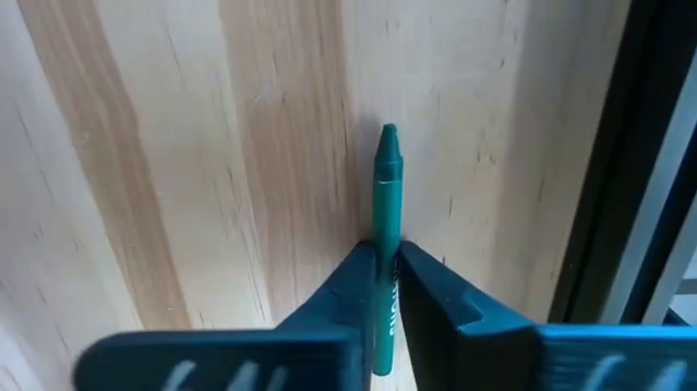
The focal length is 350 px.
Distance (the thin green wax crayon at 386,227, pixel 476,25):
2.2 inches
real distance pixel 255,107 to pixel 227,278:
2.2 inches
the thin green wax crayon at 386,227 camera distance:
3.9 inches
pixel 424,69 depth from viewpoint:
3.5 inches
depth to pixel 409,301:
3.4 inches
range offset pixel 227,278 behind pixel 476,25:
1.1 inches
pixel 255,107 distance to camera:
3.6 inches
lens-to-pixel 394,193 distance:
3.7 inches
